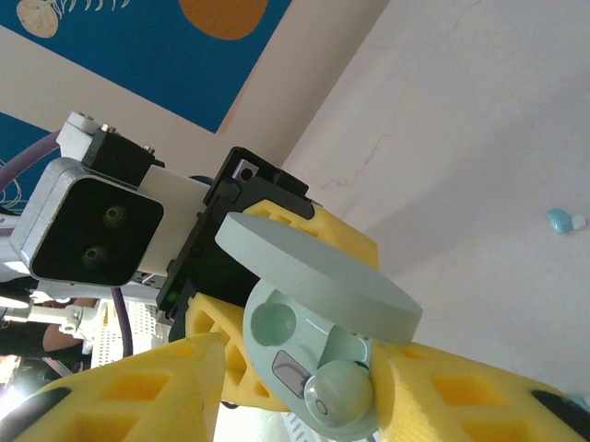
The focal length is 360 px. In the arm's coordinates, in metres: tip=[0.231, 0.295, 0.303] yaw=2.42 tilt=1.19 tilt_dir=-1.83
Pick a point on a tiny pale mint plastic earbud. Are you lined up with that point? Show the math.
Tiny pale mint plastic earbud: at (562, 221)
Where the gripper would land if lowered straight down: (326, 355)
Error right in the picture ≈ 0.025 m
Error up in the picture ≈ 0.135 m
Picture right, in the arm's axes = (cos(yaw), sin(yaw)) = (cos(2.42), sin(2.42)) = (-0.751, 0.661)
Picture up, in the arm's axes = (-sin(yaw), cos(yaw)) = (-0.661, -0.751)
Move = error right * picture right + error up * picture up = 0.025 * (-0.751, 0.661) + 0.135 * (-0.661, -0.751) = (-0.108, -0.085) m
Target = tip + move = (0.231, 0.295) + (-0.108, -0.085) = (0.123, 0.210) m
Distance to move = sqrt((-0.108)^2 + (-0.085)^2) = 0.137 m
Lined up (within 0.02 m)? 0.137 >= 0.02, so no
